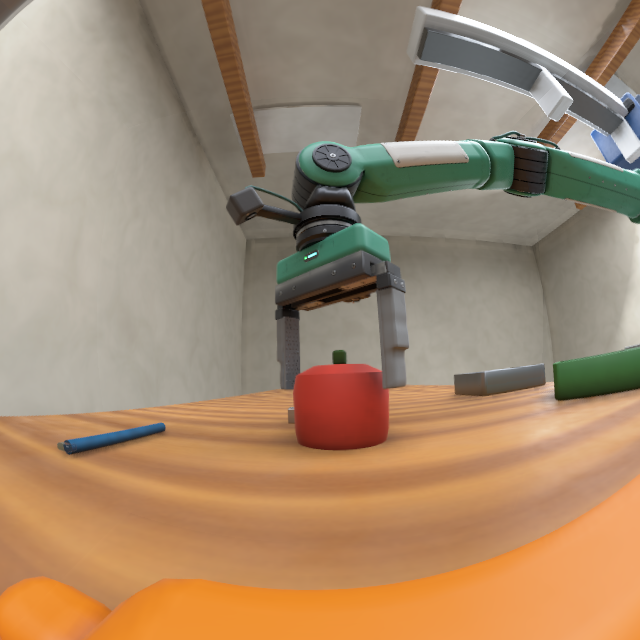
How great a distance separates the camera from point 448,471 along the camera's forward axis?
12.8cm

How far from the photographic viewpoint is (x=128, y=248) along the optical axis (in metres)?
1.719

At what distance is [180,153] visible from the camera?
7.722 feet

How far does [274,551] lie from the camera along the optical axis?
0.217ft

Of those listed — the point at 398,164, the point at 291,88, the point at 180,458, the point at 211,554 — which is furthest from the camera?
the point at 291,88

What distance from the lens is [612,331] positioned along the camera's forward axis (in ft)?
10.283

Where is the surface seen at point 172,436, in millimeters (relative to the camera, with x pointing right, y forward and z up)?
(-139, 228, -110)

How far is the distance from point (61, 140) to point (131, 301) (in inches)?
49.35

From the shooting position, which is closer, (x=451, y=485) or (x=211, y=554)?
(x=211, y=554)

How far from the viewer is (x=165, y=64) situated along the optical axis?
5.310 ft

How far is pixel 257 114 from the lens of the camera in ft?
7.944

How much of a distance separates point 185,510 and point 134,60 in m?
2.759

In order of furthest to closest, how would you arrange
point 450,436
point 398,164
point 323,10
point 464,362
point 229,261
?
point 464,362
point 229,261
point 323,10
point 398,164
point 450,436

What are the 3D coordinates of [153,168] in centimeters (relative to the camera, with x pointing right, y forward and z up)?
(-143.3, 191.3, 130.4)

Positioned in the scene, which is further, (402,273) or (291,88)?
(402,273)

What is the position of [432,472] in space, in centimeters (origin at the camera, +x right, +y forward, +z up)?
(6.1, 13.1, -8.3)

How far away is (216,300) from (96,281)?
2.320m

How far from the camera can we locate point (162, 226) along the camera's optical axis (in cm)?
220.1

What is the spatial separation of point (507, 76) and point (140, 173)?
2.894 m

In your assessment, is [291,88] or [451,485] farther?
[291,88]

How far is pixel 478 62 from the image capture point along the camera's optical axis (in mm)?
1146

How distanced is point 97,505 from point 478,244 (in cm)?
659.2

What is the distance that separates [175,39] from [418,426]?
3.130m
